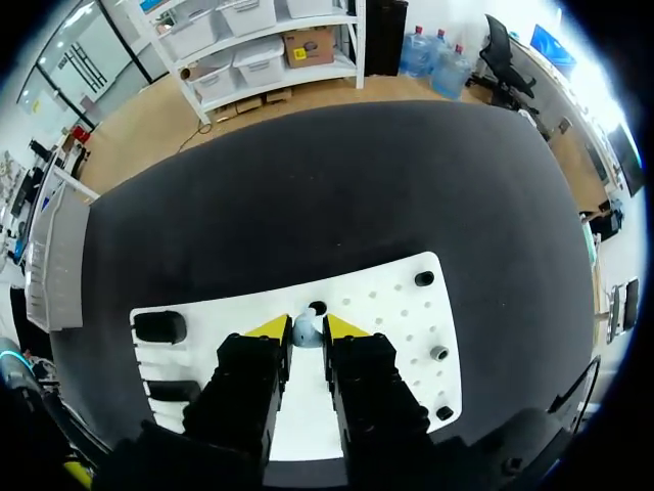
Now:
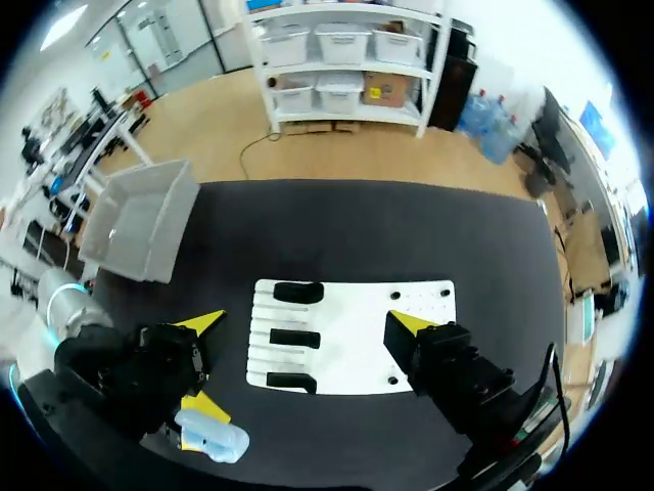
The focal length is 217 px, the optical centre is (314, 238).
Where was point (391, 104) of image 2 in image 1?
[321, 61]
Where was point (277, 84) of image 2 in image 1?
[192, 74]
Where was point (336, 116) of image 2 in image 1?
[263, 88]
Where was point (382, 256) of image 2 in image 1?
[282, 231]
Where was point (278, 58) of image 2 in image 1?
[185, 47]
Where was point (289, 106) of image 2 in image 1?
[212, 93]
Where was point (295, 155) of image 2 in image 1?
hidden
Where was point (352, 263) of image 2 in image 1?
[232, 257]
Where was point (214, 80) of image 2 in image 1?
[142, 93]
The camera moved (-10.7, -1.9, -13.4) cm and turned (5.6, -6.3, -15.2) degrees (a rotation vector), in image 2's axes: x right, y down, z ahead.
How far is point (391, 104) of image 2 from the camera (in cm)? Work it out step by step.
Match in image 1: (321, 61)
Lens distortion: too large to triangulate
Depth by eye ≈ 132.4 cm
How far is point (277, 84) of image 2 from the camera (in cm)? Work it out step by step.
Match in image 1: (192, 74)
Lens distortion: too large to triangulate
Depth by eye ≈ 114.7 cm
